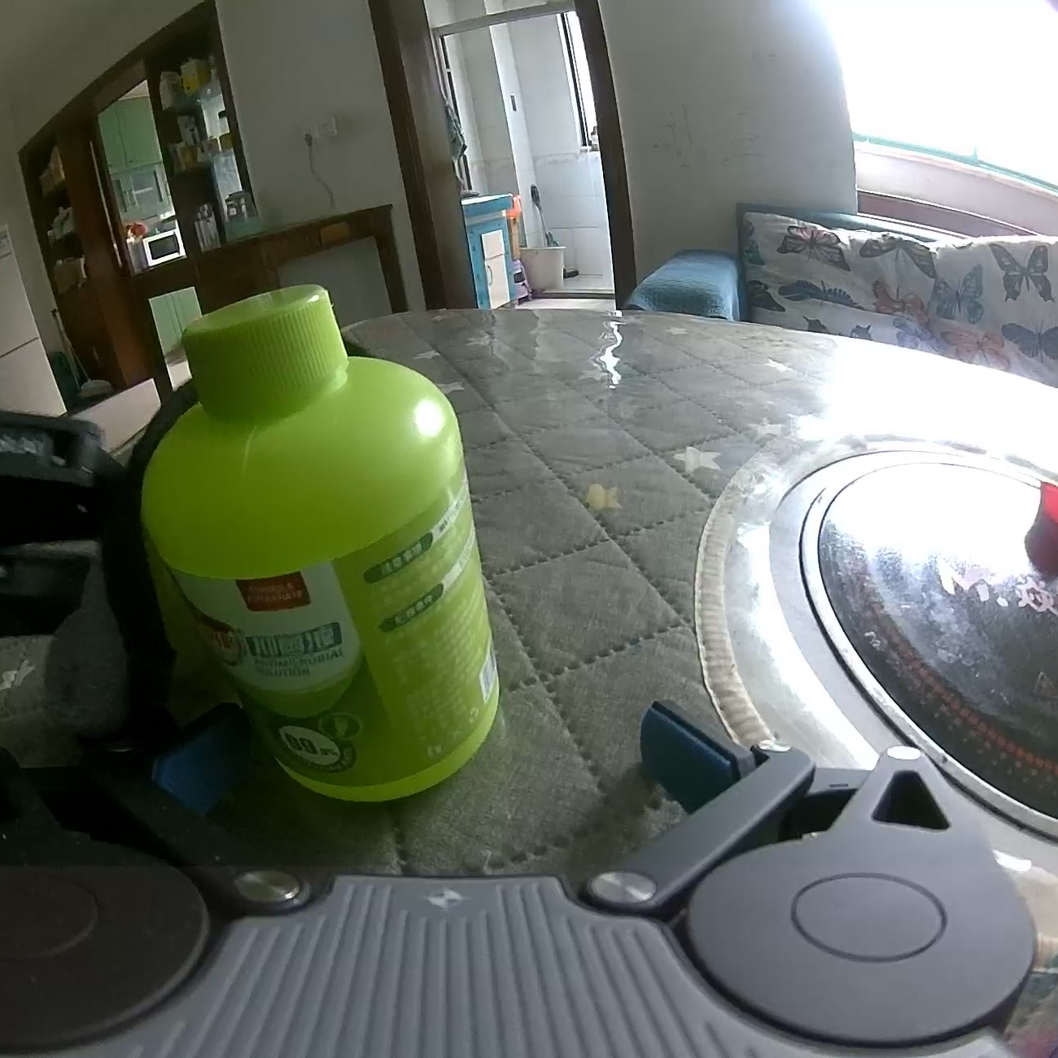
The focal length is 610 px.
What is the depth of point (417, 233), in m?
2.130
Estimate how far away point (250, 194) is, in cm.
232.8
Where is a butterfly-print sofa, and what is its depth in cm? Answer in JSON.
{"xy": [917, 275], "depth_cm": 111.1}
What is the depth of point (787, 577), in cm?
20.9
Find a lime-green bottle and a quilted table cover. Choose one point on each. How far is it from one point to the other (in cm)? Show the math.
Lime-green bottle: at (323, 553), depth ≈ 10.6 cm
Quilted table cover: at (607, 455), depth ≈ 30.5 cm
Gap in the image plane ≈ 12.1 cm
Depth gap = 30.5 - 10.6 = 19.9 cm
Straight-line distance = √(gap in the image plane² + depth gap²) = √(12.1² + 19.9²) = 23.3 cm
